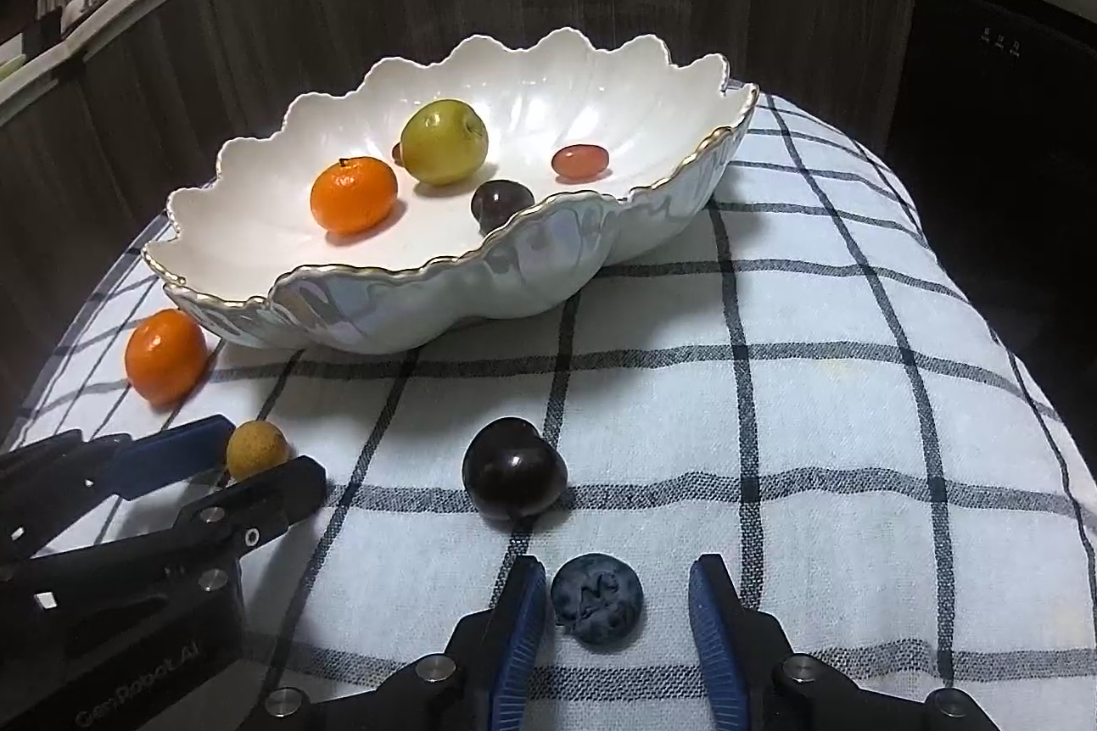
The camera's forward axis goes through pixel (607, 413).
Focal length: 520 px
Tell me the coordinates of the dark cherry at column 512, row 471 in the camera's frame of reference, where the axes are x right, y up, z backward, in centimetres. Answer: -2.6, -1.0, -12.7
in camera coordinates (x right, y up, z backward), what is the position of the blueberry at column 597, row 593? use centimetres. Answer: -0.4, -3.7, -11.3
